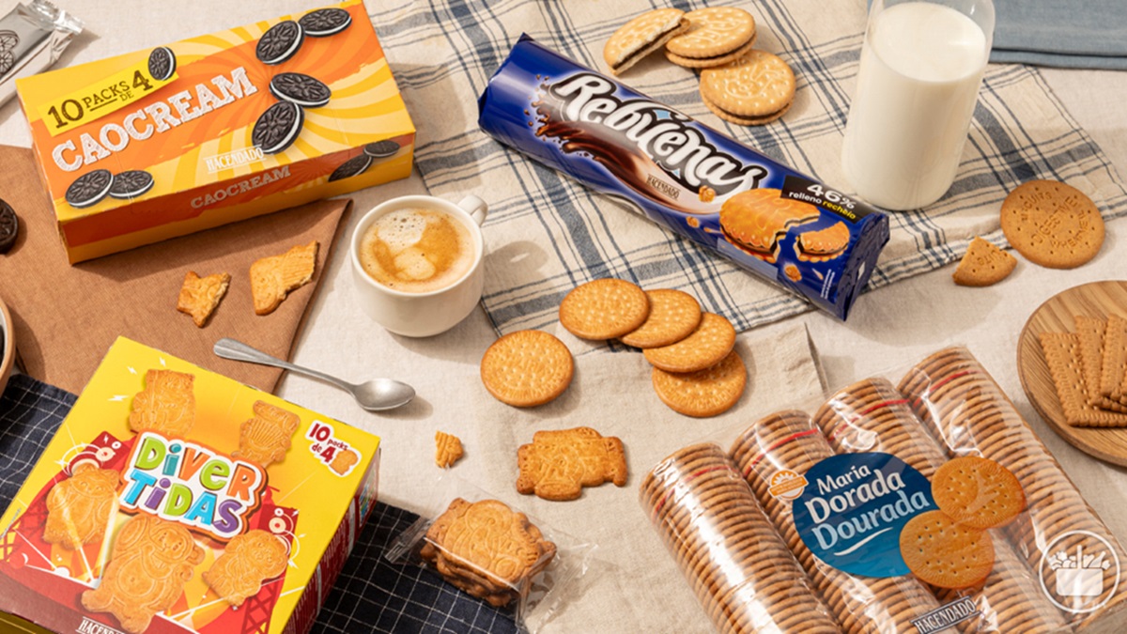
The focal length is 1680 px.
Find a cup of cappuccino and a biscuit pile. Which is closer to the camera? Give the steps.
Cup of cappuccino: at (419, 263), depth: about 93.7 cm
Biscuit pile: at (716, 54), depth: about 107.6 cm
Compare the depths: 93.7 < 107.6
Closer to the camera: cup of cappuccino
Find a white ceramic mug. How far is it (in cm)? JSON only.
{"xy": [423, 302], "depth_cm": 92.2}
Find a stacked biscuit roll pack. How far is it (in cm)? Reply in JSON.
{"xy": [917, 448], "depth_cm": 85.3}
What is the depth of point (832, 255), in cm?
94.7
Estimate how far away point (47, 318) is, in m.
0.949
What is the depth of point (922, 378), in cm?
88.0
